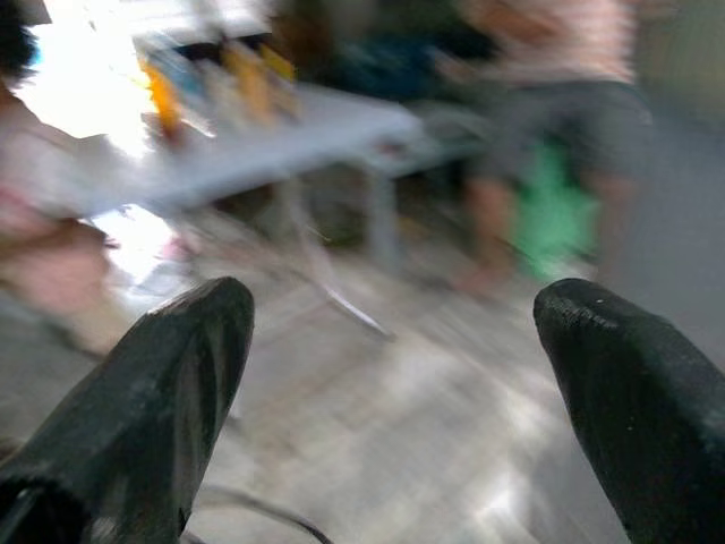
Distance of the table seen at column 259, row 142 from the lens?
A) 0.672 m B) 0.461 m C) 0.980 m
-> C)
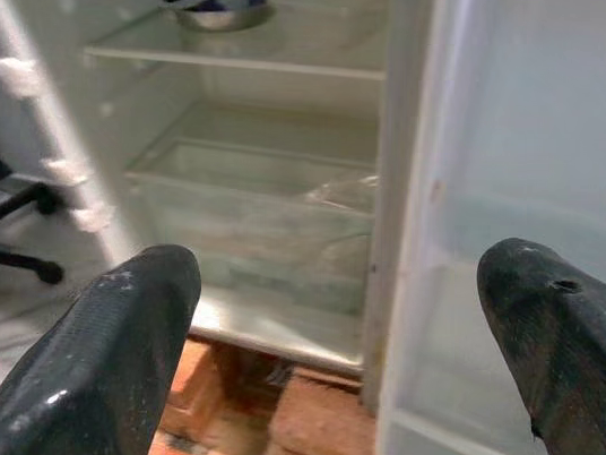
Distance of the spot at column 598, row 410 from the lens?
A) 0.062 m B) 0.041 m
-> A)
